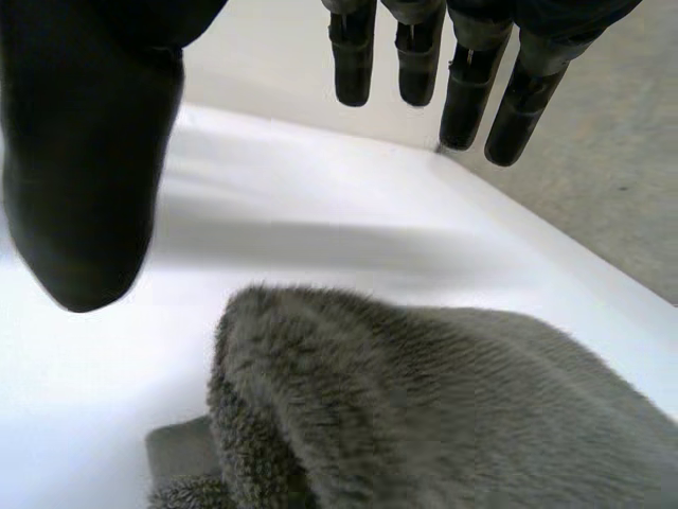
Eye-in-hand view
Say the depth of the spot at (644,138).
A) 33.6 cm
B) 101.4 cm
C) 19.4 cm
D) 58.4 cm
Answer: D) 58.4 cm
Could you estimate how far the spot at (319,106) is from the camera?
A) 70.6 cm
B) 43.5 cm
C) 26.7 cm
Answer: A) 70.6 cm
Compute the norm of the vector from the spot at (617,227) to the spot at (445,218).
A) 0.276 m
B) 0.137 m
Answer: A) 0.276 m
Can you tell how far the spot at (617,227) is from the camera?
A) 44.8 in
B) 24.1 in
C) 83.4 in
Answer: B) 24.1 in
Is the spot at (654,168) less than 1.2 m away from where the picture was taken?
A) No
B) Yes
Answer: B) Yes
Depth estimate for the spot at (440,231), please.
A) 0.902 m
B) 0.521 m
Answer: B) 0.521 m
